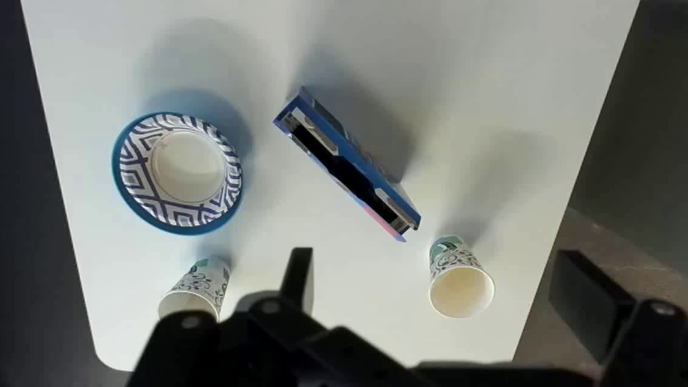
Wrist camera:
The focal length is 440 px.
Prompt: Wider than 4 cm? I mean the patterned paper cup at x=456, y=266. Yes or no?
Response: Yes

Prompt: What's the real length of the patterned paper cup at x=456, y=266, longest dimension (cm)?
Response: Maybe 12.0 cm.

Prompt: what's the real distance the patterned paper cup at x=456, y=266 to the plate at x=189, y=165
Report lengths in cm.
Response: It's about 39.2 cm.

